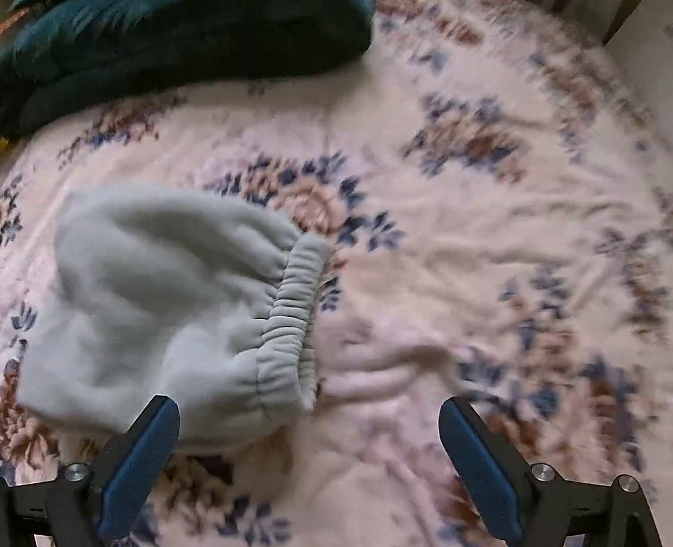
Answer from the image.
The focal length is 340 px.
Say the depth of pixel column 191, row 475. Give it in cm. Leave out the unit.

19.3

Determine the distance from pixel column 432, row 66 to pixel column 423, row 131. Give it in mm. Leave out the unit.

156

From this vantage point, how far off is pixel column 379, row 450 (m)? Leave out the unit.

0.212

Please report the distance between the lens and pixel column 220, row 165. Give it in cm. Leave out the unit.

30.8

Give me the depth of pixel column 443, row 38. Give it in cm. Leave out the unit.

45.6

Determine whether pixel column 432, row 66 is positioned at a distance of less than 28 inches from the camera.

Yes

